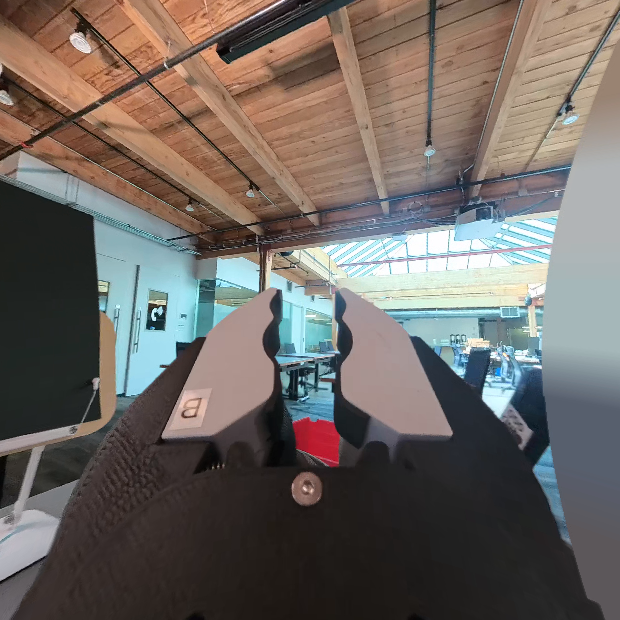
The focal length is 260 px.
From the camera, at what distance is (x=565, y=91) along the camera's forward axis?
2.47 m

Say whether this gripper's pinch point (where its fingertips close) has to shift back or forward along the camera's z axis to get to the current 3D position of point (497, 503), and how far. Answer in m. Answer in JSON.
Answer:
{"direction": "back", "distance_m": 0.093}

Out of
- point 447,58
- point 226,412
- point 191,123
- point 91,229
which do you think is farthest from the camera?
point 191,123

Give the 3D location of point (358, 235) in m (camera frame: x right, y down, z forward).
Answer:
(0.860, -1.325, 4.631)

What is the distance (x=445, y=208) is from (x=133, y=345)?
5.83 meters

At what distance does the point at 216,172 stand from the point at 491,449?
177.45 inches

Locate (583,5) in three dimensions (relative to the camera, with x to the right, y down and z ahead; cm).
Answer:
(194.6, -216.4, 185.1)

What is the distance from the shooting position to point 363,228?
4624mm

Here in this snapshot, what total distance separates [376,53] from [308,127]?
3.236 ft

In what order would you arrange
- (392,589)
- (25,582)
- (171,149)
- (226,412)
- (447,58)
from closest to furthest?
(392,589) < (226,412) < (25,582) < (447,58) < (171,149)

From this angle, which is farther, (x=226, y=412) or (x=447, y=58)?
(x=447, y=58)

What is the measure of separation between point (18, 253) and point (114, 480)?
621 mm

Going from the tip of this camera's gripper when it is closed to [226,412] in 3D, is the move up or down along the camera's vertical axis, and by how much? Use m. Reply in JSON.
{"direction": "down", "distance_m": 0.036}

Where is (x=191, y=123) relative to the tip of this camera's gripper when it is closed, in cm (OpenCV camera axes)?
(-133.6, -209.6, 279.4)

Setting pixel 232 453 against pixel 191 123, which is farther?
pixel 191 123

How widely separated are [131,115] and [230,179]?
4.428ft

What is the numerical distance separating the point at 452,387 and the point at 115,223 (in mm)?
5483

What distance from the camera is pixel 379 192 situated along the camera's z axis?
3.72 m

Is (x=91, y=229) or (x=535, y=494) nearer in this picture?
(x=535, y=494)

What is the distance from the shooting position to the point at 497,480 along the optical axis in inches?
2.13

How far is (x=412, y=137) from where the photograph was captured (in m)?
3.07

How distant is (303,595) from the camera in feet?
0.12

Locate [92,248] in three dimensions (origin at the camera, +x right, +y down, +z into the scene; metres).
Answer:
(-0.470, -0.134, 0.562)

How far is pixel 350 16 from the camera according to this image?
1.96 meters

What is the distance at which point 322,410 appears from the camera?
399.3 centimetres

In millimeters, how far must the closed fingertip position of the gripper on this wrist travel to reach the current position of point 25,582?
544

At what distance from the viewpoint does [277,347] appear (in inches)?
4.22
